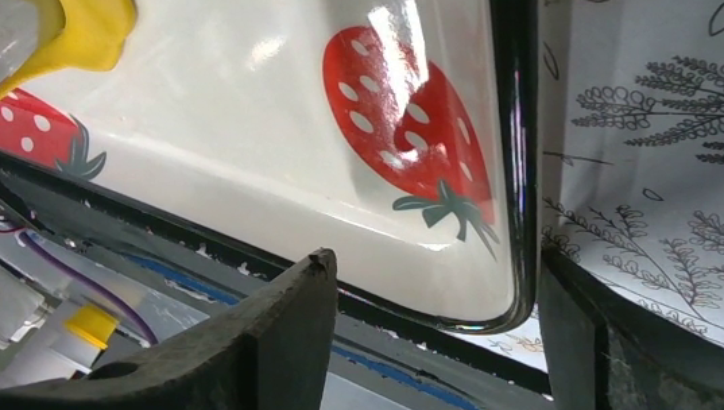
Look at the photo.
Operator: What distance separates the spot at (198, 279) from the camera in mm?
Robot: 365mm.
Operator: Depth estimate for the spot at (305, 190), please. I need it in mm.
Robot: 179mm.
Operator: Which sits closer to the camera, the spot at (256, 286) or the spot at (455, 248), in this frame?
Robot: The spot at (455, 248).
